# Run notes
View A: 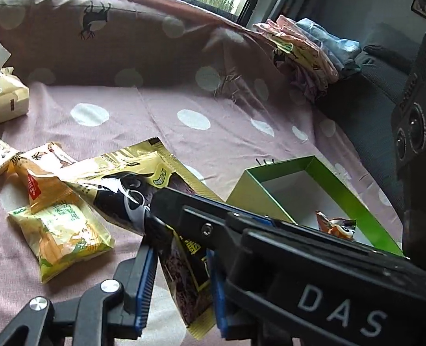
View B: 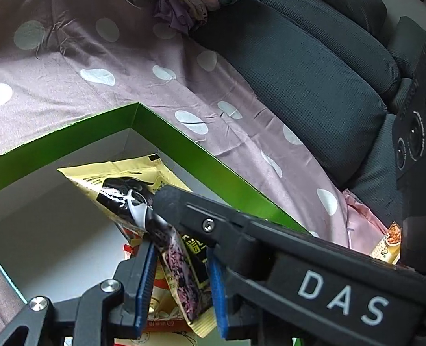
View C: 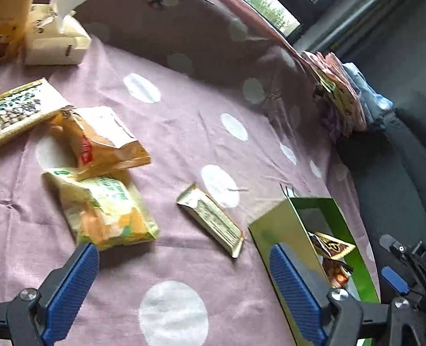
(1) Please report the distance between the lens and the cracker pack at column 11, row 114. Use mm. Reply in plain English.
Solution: 161 millimetres or so.
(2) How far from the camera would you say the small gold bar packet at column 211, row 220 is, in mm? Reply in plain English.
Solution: I'd estimate 268 millimetres.
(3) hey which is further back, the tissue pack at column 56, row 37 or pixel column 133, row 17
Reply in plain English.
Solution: I think pixel column 133, row 17.
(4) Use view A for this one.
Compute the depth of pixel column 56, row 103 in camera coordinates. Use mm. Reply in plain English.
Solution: It's about 331 millimetres away.
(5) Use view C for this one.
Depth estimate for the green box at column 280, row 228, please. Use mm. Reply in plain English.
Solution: 280 millimetres.
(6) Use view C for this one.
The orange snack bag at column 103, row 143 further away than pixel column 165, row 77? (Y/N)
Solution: N
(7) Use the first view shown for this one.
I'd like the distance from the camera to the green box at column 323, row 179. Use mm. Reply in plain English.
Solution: 392 millimetres, roughly.
